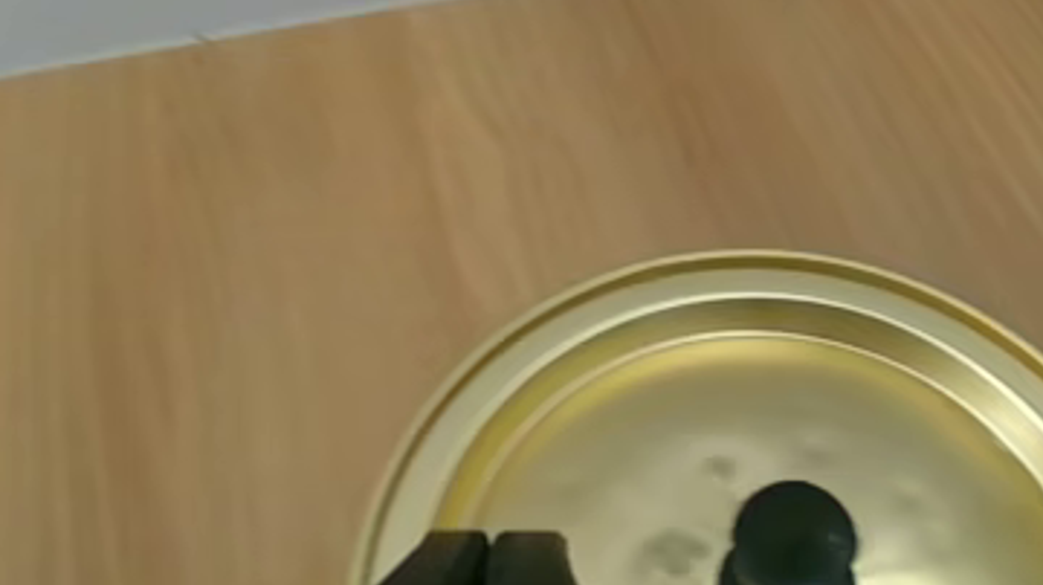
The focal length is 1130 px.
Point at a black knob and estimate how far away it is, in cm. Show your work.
Position in the image: (786, 577)
Edge pixels: (723, 565), (853, 572)
Span in pixels = √((853 - 723)² + (572 - 565)²) = 130 px
Physical span ≈ 2.3 cm
Distance from the camera = focal length × physical span / span in pixels = 1130 × 2.3 / 130 = 20.0 cm
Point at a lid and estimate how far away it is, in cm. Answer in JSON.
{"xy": [882, 563], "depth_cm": 22.7}
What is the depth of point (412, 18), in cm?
43.4
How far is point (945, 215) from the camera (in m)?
0.378
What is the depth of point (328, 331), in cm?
34.9
